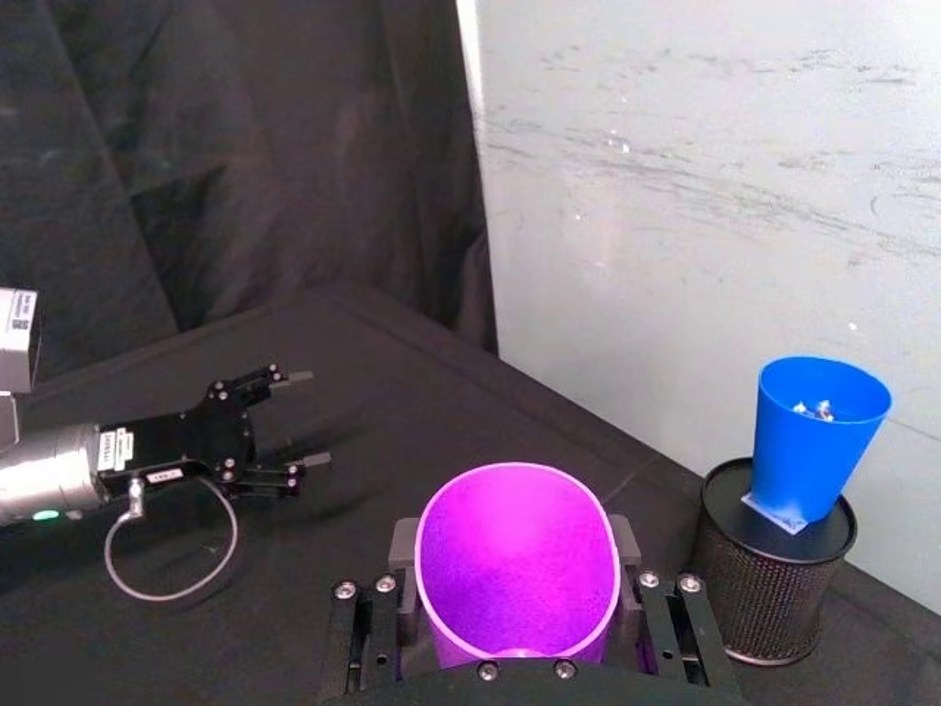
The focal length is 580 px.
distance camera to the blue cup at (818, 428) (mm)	288
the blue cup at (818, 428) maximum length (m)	0.098
